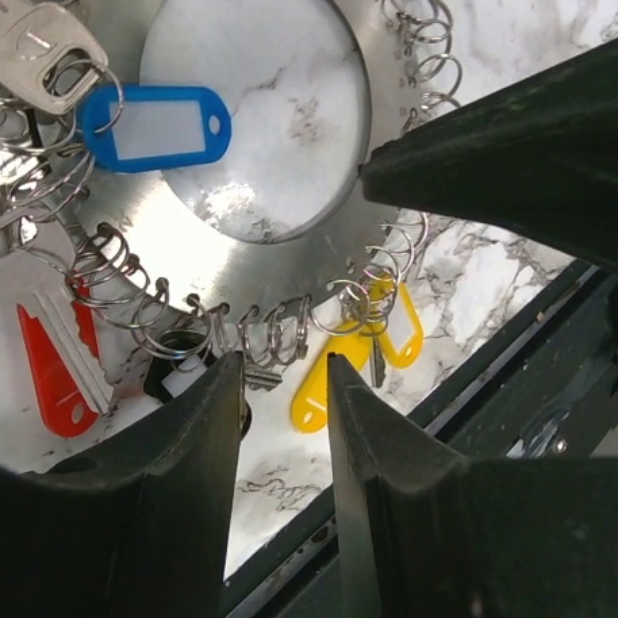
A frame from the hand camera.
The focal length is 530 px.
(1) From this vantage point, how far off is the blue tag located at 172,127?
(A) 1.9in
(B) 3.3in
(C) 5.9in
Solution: (C) 5.9in
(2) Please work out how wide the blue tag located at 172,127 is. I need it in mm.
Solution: 22mm
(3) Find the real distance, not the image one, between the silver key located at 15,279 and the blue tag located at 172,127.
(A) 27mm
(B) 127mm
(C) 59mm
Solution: (C) 59mm
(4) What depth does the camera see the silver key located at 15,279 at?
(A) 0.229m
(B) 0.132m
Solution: (B) 0.132m
